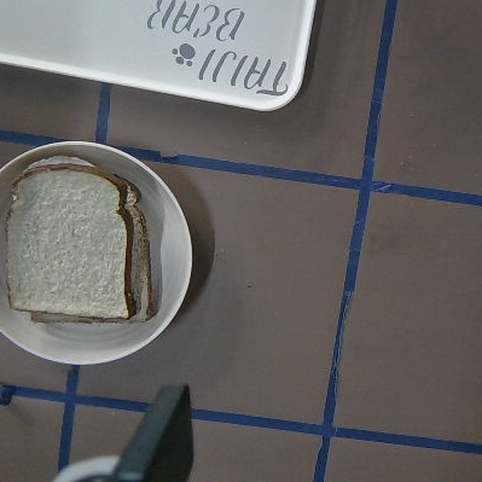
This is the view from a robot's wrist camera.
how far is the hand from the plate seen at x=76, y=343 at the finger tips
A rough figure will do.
The plate seen at x=76, y=343 is located 17 in from the end effector's fingertips.
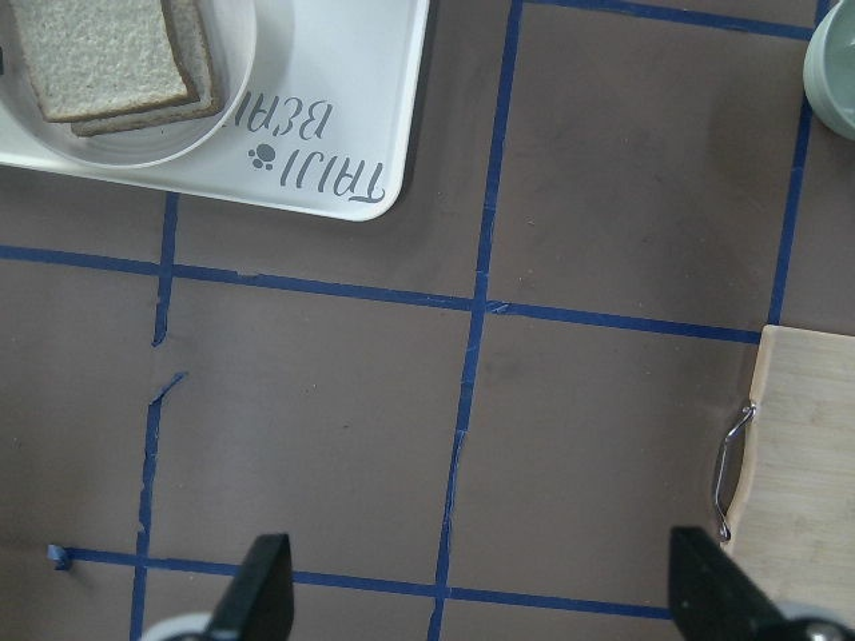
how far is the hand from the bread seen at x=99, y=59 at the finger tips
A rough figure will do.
The bread seen at x=99, y=59 is located 17 in from the end effector's fingertips.
